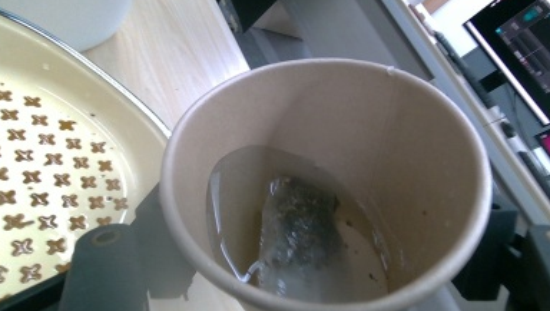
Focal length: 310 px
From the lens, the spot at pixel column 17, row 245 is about 13 centimetres away.
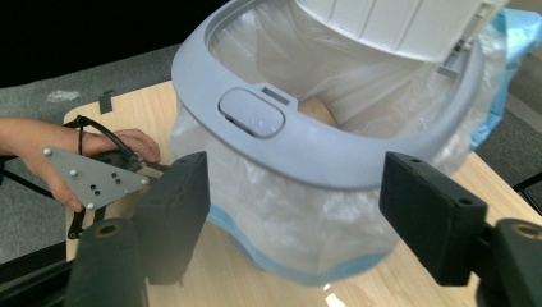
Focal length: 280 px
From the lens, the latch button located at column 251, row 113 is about 16 centimetres away.
